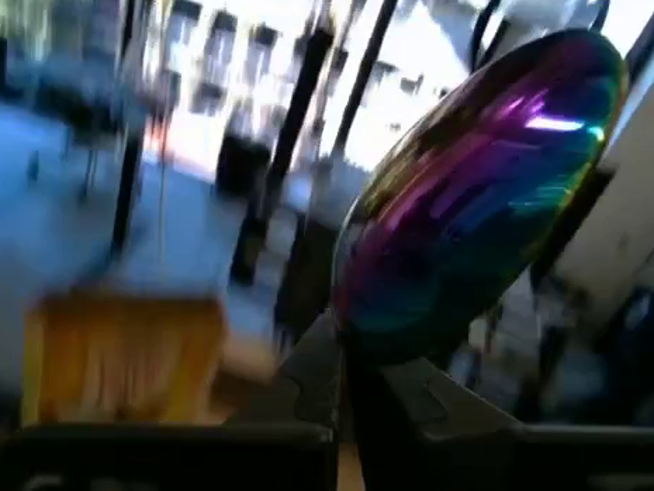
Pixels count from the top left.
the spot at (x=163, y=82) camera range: 303.5 centimetres
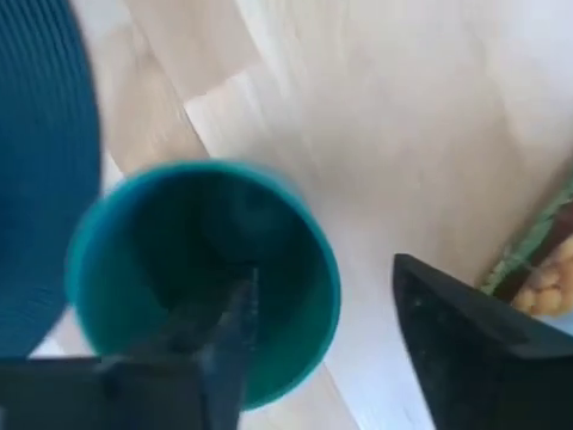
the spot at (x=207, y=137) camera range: 20.2 centimetres
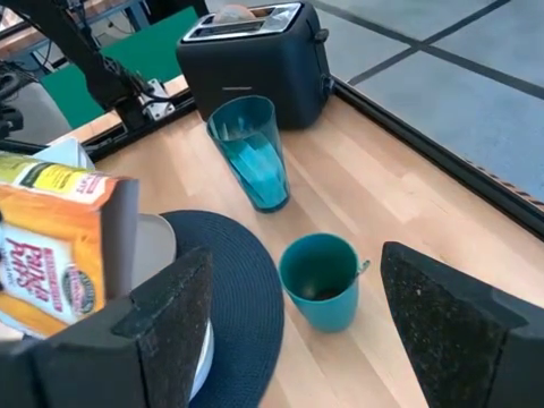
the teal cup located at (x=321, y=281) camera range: 42.8 centimetres
